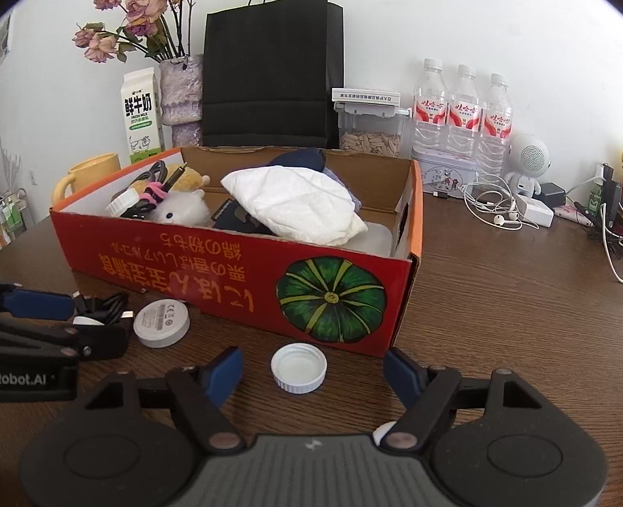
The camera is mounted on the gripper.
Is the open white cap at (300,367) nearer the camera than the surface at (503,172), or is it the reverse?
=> The open white cap at (300,367).
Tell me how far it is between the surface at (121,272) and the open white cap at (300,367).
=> About 166 millimetres.
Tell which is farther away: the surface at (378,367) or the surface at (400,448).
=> The surface at (378,367).
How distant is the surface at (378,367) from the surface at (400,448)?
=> About 119 millimetres.
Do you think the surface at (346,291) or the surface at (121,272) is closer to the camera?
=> The surface at (346,291).
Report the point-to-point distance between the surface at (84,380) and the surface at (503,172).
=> About 641 millimetres.
